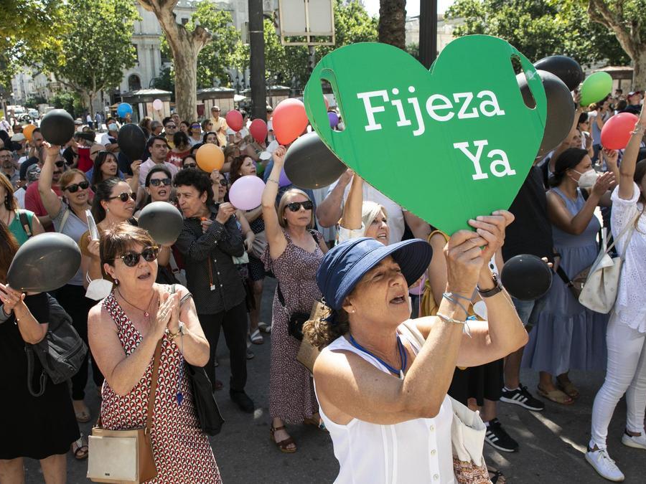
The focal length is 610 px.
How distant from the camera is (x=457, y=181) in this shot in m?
1.63

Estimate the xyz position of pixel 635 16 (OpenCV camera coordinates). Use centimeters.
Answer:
(1538, -1115, 3092)

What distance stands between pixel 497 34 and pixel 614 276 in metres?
44.7

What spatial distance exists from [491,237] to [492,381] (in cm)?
265

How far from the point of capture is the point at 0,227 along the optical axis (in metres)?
3.03

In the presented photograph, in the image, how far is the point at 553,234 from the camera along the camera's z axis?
4725mm

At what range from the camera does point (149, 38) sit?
76.8 m

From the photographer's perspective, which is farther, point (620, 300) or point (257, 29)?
point (257, 29)

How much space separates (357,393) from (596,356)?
3503 millimetres

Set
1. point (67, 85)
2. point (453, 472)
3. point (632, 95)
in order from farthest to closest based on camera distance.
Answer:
point (67, 85) → point (632, 95) → point (453, 472)

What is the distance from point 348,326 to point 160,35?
80141mm

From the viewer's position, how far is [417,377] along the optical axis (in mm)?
1663

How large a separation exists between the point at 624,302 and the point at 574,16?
3859cm

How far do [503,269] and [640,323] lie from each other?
174 cm

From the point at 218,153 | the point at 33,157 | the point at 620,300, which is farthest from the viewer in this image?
the point at 33,157

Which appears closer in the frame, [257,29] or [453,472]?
[453,472]

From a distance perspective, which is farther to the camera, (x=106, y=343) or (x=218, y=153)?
(x=218, y=153)

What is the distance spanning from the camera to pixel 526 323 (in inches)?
174

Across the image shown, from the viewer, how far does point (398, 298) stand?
76.1 inches

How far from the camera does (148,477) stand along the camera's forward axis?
99.3 inches

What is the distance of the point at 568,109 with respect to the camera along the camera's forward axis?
2200 millimetres

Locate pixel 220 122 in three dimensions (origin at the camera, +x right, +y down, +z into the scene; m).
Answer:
(-2.12, -2.47, 12.47)

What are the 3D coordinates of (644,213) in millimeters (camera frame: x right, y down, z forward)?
(1976, -177, 3871)
